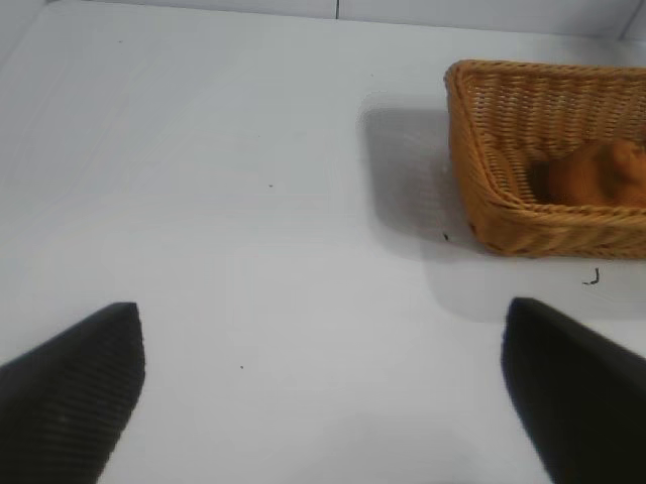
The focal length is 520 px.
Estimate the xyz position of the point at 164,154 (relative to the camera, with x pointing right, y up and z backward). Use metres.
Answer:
(-0.159, 0.071, -0.504)

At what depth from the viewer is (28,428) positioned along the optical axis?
0.08m

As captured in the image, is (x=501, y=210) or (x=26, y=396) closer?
(x=26, y=396)

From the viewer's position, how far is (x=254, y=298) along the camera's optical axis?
1.351ft

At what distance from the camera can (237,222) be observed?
18.07 inches

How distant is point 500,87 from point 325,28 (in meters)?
0.26

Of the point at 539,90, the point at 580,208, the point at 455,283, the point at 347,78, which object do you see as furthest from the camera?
the point at 347,78

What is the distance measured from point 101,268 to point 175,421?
5.67 inches

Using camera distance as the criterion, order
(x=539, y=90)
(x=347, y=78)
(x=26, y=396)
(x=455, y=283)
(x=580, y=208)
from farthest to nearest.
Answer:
(x=347, y=78) > (x=539, y=90) > (x=455, y=283) > (x=580, y=208) > (x=26, y=396)

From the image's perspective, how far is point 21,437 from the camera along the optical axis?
7.7 cm

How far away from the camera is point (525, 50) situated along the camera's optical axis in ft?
2.18

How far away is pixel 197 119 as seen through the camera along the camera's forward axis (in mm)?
540

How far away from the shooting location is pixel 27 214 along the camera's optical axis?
447mm

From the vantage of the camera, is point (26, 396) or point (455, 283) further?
point (455, 283)

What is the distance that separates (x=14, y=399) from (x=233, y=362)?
310mm

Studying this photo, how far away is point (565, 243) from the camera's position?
416 mm

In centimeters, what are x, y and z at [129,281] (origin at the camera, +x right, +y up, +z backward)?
(-15.7, -4.3, -41.3)

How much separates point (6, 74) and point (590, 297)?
61.8cm

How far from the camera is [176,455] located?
335 millimetres

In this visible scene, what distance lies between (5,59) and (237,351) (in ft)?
1.45

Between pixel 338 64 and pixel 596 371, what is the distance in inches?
22.57

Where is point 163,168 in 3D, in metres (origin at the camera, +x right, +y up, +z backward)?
(-0.156, 0.056, -0.492)

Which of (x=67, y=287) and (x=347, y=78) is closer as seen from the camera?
(x=67, y=287)
